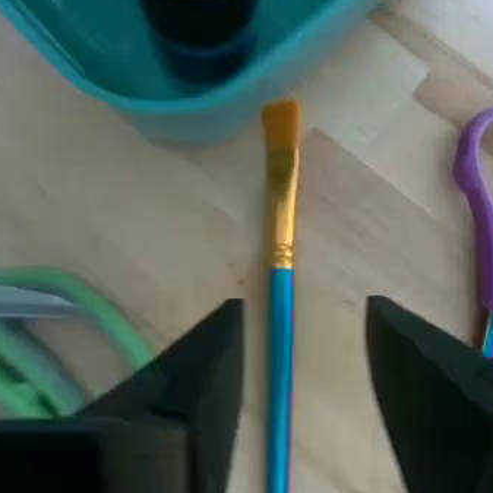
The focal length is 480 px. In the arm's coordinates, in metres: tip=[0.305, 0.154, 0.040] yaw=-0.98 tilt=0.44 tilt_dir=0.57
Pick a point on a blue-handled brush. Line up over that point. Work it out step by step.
Blue-handled brush: at (280, 296)
Spot straight below the gripper: (298, 309)
Gap right in the picture ≈ -0.006 m
Gap up in the picture ≈ 0.005 m
Picture right, in the arm's axes = (cos(yaw), sin(yaw)) = (cos(-0.98), sin(-0.98)) = (0.557, -0.830)
Picture up, in the arm's axes = (-sin(yaw), cos(yaw)) = (0.830, 0.557)
Move = gap right × picture right + gap up × picture up = -0.006 × (0.557, -0.830) + 0.005 × (0.830, 0.557) = (0.001, 0.008) m
New position = tip + move = (0.305, 0.154) + (0.001, 0.008) = (0.306, 0.162) m
Length of the move = √(0.001² + 0.008²) = 0.008 m
Lined up already (within 0.02 m)? 0.008 < 0.02, so yes
